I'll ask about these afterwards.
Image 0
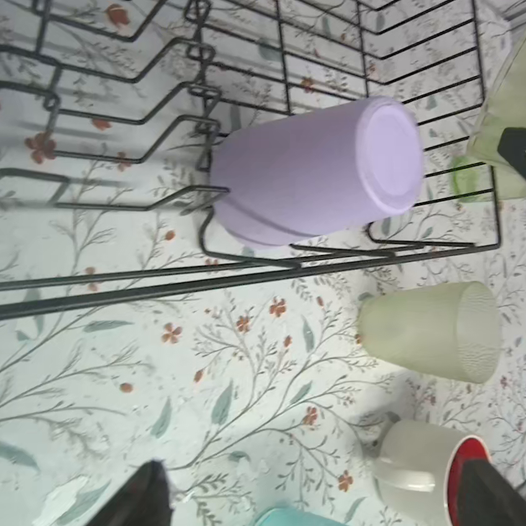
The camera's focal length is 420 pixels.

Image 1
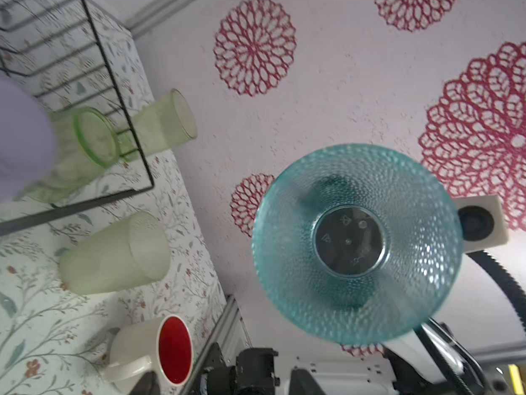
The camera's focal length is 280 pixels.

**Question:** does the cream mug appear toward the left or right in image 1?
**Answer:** Left.

